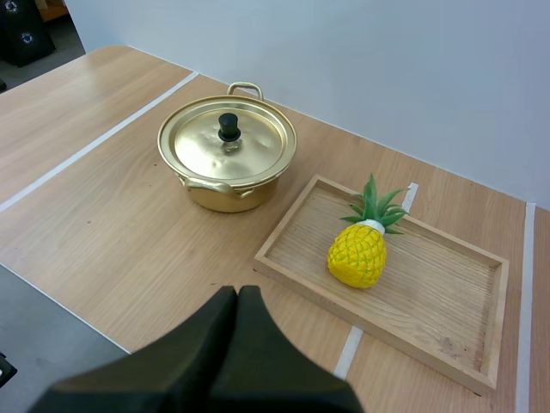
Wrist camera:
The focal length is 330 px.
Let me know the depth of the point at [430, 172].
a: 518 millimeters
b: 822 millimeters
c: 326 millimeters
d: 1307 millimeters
a
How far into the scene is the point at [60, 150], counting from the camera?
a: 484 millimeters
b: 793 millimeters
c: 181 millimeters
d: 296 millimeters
a
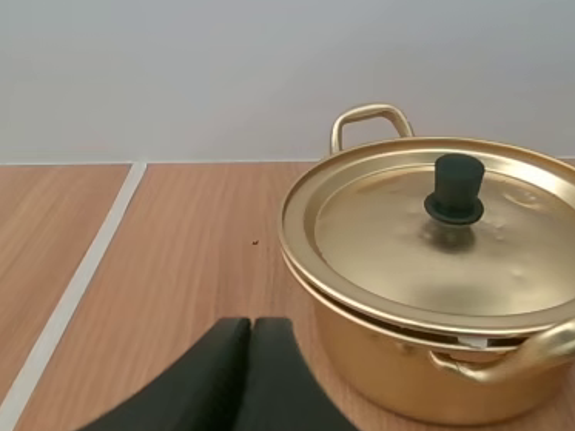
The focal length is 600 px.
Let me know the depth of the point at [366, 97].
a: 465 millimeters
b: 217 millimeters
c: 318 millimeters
a
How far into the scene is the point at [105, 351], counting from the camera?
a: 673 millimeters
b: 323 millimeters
b
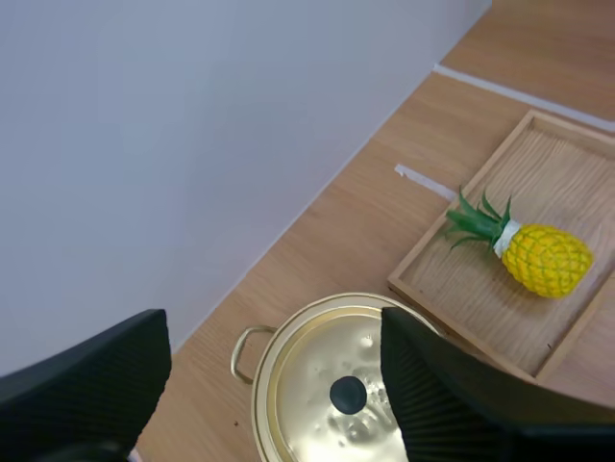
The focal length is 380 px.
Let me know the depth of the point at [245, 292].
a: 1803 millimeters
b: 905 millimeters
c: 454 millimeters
c
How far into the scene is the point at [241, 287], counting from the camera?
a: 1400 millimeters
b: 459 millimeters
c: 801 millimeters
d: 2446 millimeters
b
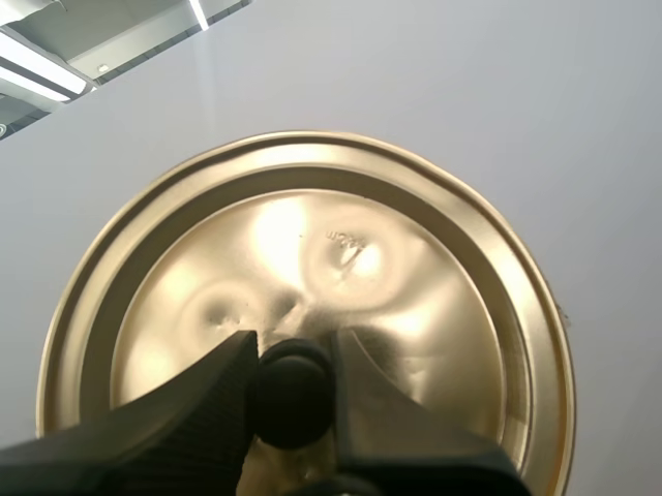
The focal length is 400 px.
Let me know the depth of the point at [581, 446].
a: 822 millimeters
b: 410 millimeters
b
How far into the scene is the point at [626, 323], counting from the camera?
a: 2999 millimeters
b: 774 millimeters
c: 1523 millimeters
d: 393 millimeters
d
